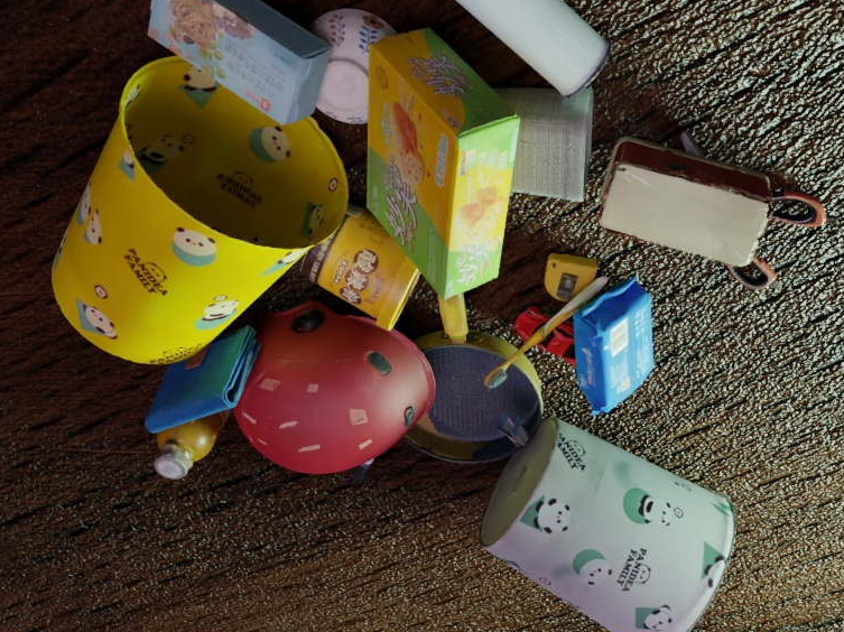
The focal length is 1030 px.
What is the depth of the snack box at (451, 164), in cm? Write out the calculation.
Opposite edges: (444, 42), (439, 297)
True size across the view ≈ 24.6 cm
Size in the image = √((444 - 439)² + (297 - 42)²) = 255 px
Depth = focal length · true size / size in the image = 1030 · 24.6 / 255 = 99.4 cm
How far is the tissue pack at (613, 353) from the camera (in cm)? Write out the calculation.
Opposite edges: (610, 288), (616, 406)
True size across the view ≈ 13.6 cm
Size in the image = √((616 - 610)² + (406 - 288)²) = 118 px
Depth = focal length · true size / size in the image = 1030 · 13.6 / 118 = 118.7 cm
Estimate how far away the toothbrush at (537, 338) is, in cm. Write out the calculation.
Opposite edges: (486, 386), (604, 276)
True size across the view ≈ 18.3 cm
Size in the image = √((604 - 486)² + (386 - 276)²) = 161 px
Depth = focal length · true size / size in the image = 1030 · 18.3 / 161 = 117.1 cm
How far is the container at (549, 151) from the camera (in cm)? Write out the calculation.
Opposite edges: (544, 88), (544, 196)
True size across the view ≈ 10.9 cm
Size in the image = 196 - 88 = 108 px
Depth = focal length · true size / size in the image = 1030 · 10.9 / 108 = 104.0 cm
